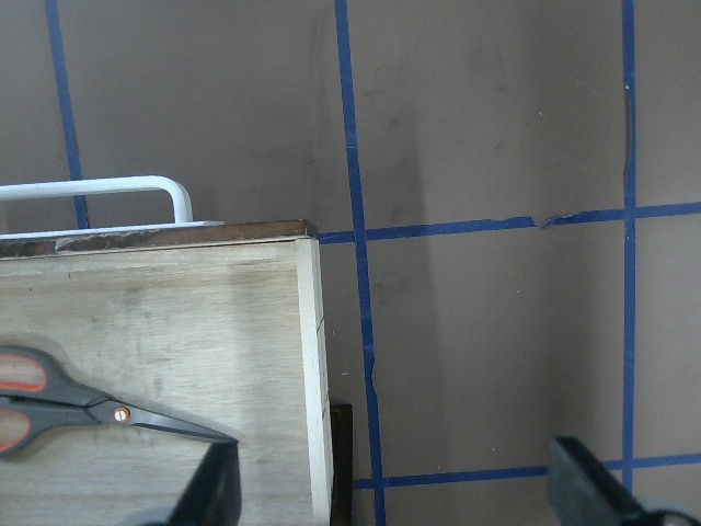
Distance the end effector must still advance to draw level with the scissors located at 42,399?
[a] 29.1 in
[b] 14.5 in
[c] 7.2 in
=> [c] 7.2 in
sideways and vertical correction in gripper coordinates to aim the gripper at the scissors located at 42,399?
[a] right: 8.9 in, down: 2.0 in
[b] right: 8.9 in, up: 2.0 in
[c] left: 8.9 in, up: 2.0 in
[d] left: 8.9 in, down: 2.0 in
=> [d] left: 8.9 in, down: 2.0 in
